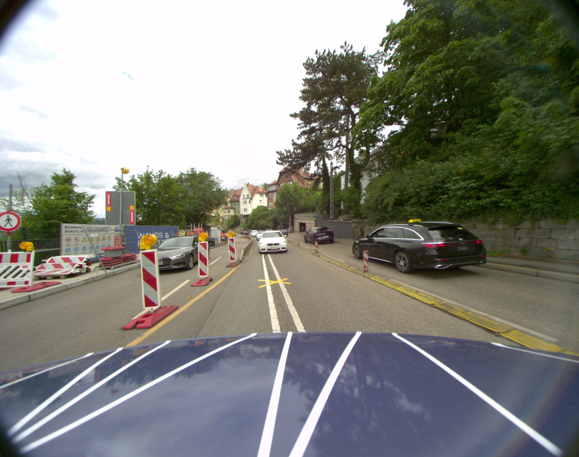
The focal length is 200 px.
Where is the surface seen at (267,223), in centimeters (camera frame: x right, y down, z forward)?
(-760, -241, 6594)

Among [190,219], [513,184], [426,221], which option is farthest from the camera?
[190,219]

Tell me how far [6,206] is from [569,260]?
21823mm

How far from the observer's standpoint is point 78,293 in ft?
20.6

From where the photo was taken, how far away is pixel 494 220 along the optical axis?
7.23 m

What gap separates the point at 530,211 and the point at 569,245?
4.18 feet

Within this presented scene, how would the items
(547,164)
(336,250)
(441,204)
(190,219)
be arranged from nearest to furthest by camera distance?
(547,164), (441,204), (336,250), (190,219)

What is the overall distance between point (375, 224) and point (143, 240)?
15.6 metres

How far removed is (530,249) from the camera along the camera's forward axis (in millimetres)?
6302

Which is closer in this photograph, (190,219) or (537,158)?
(537,158)

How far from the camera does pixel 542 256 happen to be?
6.00m

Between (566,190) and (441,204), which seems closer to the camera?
(566,190)

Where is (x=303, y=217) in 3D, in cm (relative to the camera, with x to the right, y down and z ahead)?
(266, -278, 4145)

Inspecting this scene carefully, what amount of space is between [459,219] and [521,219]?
1977mm

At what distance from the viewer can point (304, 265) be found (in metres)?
9.03

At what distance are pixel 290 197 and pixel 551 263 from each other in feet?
151

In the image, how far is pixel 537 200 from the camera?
230 inches

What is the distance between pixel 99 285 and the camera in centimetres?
723

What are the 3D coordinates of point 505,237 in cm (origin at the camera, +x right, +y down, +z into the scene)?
(732, 22, 694)

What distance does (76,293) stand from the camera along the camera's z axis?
20.6ft

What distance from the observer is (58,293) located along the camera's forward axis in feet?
19.6

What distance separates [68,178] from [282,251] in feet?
42.0

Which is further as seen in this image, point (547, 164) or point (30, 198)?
point (30, 198)
